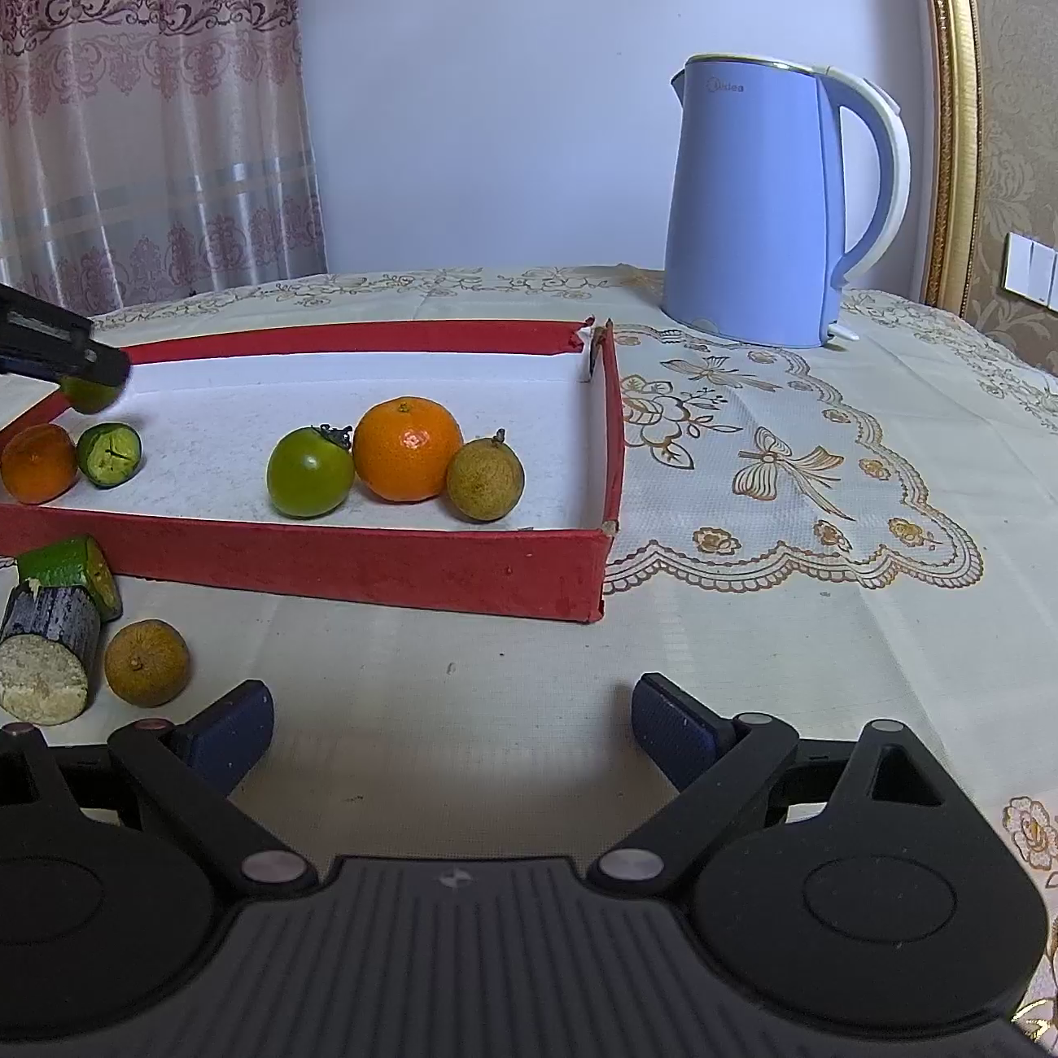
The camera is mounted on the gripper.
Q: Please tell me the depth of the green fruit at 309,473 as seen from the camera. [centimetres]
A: around 21.2 cm
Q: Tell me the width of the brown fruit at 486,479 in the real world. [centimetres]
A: around 2.9 cm
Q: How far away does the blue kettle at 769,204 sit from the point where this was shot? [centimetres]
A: around 33.9 cm
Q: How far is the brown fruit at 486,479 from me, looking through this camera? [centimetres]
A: around 20.7 cm
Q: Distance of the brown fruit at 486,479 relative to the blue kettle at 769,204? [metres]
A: around 0.329 m
